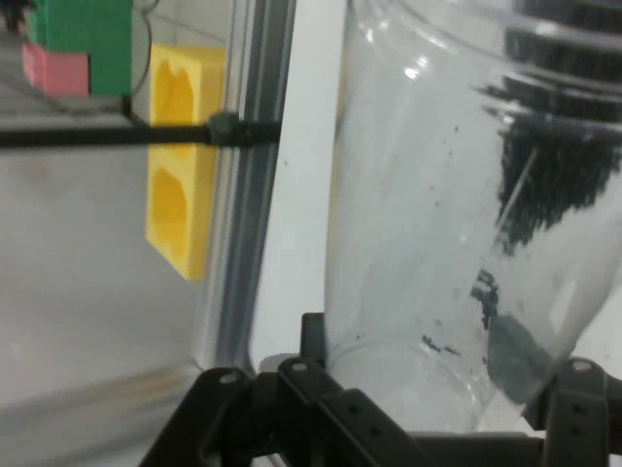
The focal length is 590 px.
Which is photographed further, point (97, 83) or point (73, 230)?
point (97, 83)

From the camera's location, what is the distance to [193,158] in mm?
750

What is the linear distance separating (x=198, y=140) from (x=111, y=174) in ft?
3.635

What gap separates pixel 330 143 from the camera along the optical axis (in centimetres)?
50.9

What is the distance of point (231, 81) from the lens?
0.708m

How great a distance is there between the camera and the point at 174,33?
2.005 metres

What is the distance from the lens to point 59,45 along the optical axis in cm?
201.9

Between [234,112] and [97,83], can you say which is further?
[97,83]

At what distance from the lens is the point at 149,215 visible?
894 millimetres

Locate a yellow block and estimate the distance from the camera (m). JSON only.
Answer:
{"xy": [180, 161], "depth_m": 0.785}

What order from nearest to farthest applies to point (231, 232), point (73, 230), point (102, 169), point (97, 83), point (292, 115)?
point (292, 115) → point (231, 232) → point (73, 230) → point (102, 169) → point (97, 83)

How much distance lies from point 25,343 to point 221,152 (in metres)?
0.492

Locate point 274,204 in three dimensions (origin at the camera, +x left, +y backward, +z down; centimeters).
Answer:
(3.7, -58.9, -2.9)

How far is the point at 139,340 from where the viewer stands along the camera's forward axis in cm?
102.2

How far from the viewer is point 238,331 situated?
832mm

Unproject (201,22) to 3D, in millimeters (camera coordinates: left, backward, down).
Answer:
(346, -1863, -663)

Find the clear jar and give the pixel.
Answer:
(437, 243)

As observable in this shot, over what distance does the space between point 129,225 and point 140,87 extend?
3.380ft

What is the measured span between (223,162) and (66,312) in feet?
1.631
